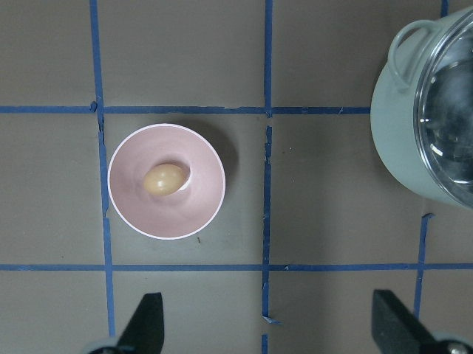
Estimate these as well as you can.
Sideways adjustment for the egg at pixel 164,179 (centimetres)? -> 11.3 centimetres left
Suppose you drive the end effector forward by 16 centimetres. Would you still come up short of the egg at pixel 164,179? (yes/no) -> Yes
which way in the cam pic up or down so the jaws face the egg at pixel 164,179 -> Up
